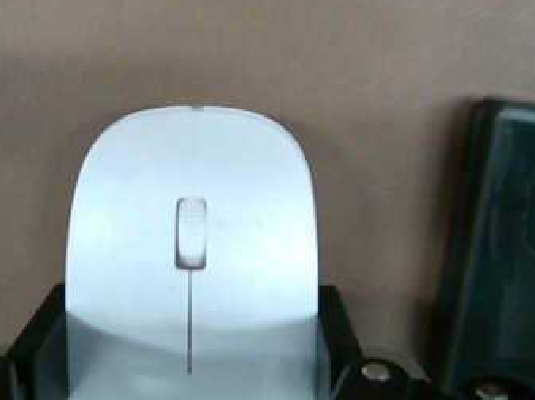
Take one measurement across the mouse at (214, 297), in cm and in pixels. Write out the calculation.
True size ≈ 5.5 cm
Endpoints: (67, 297), (317, 297)
Size in pixels = 317 − 67 = 250 px
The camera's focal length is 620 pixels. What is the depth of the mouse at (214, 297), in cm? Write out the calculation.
Depth = focal length × true size ÷ size in pixels = 620 × 5.5 ÷ 250 = 13.6 cm
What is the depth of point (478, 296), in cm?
14.8
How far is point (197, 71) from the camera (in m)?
0.16
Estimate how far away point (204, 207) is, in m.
0.14
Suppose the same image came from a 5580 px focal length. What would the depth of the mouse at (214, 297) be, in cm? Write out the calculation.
Depth = focal length × true size ÷ size in pixels = 5580 × 5.5 ÷ 250 = 122.8 cm
